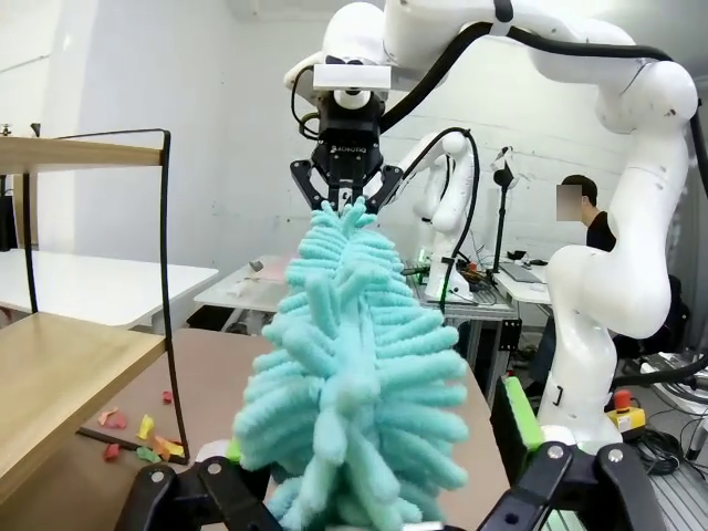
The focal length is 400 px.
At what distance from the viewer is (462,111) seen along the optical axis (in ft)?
9.44

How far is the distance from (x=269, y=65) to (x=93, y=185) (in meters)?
1.92

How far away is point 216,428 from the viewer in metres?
0.47

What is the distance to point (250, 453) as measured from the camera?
101mm

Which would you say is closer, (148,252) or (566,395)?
(566,395)

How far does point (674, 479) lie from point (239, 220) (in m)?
3.20

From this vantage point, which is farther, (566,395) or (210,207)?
(210,207)

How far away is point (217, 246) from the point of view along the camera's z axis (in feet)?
10.47

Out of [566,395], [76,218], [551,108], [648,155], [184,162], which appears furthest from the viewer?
[551,108]

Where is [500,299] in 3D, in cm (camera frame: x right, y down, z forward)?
(63.6, 6.2, 176.1)

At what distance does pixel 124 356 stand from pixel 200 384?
0.29 metres

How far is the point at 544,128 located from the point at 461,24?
3022 mm

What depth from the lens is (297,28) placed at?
2746mm

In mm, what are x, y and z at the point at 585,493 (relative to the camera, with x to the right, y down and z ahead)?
(62, 58, 89)

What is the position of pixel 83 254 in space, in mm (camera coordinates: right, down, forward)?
(-1262, -140, 1499)

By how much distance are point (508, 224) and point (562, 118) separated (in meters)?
1.04

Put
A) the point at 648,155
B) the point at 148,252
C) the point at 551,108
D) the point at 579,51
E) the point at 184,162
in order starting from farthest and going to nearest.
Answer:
the point at 551,108 → the point at 184,162 → the point at 148,252 → the point at 648,155 → the point at 579,51

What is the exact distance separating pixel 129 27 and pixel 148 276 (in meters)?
1.36

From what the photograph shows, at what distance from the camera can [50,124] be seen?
4.204ft

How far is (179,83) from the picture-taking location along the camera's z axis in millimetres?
2121

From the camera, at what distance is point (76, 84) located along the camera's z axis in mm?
1235

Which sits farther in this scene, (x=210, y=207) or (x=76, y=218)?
(x=210, y=207)

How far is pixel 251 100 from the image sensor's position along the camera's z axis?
2883mm
